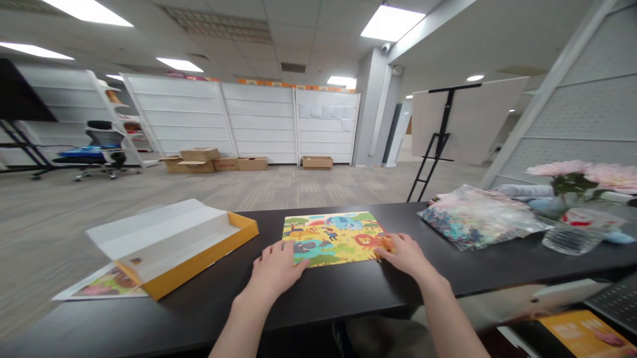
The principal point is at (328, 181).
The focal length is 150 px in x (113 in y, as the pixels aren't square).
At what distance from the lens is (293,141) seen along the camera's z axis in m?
2.941

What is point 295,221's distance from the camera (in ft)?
1.675

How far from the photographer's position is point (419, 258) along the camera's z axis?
0.997 ft

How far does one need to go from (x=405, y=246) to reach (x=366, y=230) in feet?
0.494

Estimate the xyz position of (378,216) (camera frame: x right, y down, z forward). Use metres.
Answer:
(0.419, 0.389, 1.288)

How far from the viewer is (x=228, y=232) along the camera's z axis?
457 millimetres

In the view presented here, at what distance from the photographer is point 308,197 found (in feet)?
5.949

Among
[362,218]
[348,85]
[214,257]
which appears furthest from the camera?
[348,85]

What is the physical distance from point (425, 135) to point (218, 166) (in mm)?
3148

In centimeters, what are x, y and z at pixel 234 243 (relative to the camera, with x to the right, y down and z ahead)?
(-23.2, 20.1, 38.0)

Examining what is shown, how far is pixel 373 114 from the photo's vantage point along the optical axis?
2735mm

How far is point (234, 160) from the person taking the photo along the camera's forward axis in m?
2.805

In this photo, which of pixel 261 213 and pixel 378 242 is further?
pixel 261 213

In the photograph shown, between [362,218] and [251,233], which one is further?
[362,218]

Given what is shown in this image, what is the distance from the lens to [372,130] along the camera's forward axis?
294.3 cm

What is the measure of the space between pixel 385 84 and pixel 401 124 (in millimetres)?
953

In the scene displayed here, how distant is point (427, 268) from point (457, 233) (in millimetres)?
242

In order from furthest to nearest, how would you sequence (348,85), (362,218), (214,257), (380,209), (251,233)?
(348,85) > (380,209) > (362,218) > (251,233) > (214,257)

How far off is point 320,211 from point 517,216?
54.67 inches

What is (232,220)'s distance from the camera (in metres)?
0.465

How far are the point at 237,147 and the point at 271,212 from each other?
218.4cm

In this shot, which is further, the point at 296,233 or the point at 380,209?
the point at 380,209

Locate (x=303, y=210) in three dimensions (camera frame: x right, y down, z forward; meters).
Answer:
(-0.261, 0.410, 1.631)
